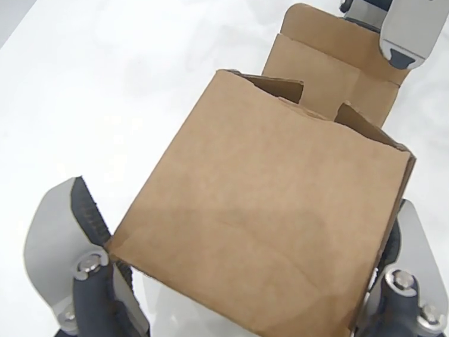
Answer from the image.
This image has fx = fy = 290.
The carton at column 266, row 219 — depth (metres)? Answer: about 0.094 metres
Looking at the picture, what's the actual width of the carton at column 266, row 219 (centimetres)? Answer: about 8.0 centimetres
